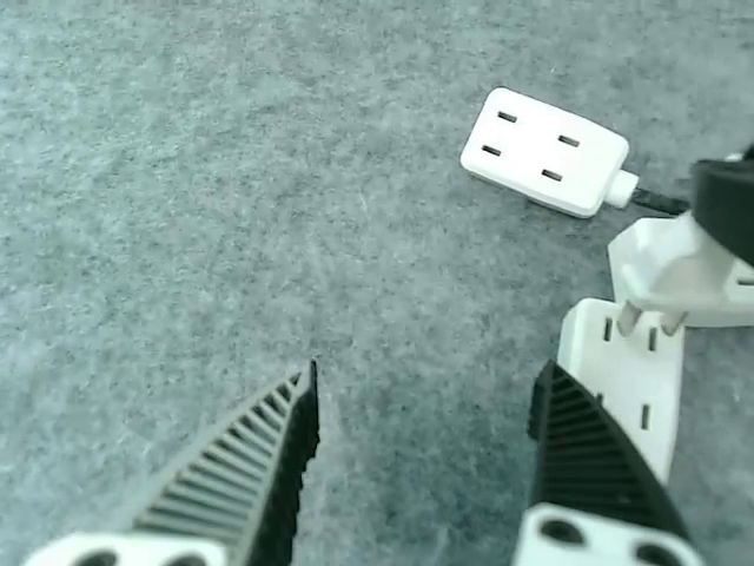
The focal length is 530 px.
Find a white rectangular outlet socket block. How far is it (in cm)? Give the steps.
Pixel: (533, 147)
Opposite edges: (475, 124), (633, 190)
Apparent size = √((633 - 475)² + (190 - 124)²) = 171 px
True size ≈ 5.6 cm
Depth = focal length · true size / apparent size = 530 · 5.6 / 171 = 17.4 cm
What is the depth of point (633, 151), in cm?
20.4
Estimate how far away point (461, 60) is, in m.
0.228
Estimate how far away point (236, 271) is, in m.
0.189
